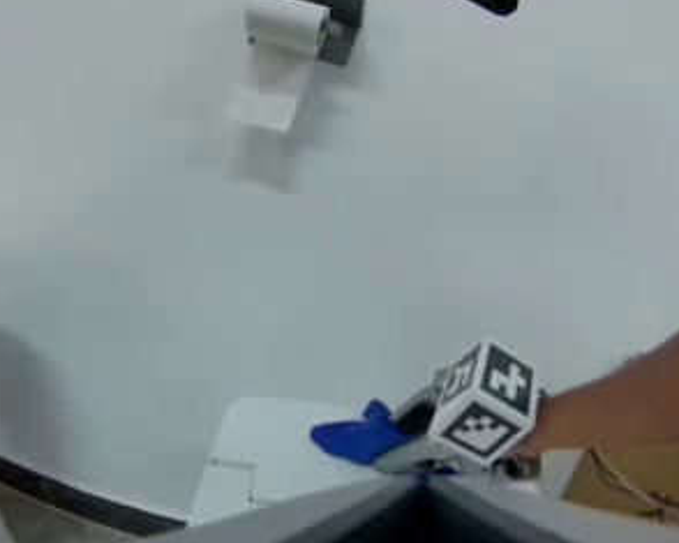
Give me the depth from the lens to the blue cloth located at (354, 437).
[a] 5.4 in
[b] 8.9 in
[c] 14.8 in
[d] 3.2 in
[c]
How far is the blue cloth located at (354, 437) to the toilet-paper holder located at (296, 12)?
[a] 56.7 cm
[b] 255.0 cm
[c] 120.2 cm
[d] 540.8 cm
[a]
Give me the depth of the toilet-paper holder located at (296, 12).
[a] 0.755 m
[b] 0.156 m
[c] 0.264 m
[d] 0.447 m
[d]
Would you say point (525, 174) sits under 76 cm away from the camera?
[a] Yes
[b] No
[a]
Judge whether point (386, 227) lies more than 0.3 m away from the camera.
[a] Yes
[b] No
[a]
